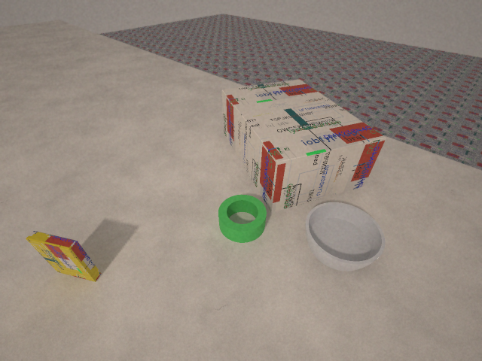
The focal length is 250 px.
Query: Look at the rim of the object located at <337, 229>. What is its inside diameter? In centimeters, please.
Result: 6.5
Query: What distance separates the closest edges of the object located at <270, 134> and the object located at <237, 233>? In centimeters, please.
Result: 1.1
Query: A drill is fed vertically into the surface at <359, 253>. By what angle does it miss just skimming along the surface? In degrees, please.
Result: 90
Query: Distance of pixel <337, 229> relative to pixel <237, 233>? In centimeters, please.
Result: 10.2
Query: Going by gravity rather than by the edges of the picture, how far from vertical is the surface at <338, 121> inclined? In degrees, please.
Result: 90
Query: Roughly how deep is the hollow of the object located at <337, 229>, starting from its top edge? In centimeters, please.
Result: 1.7
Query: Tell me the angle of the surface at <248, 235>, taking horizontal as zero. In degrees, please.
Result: 90
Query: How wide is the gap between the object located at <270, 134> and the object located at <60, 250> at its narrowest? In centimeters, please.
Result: 17.4
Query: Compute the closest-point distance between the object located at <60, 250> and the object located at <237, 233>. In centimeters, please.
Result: 11.4
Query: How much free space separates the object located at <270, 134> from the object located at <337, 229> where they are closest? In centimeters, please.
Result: 2.3
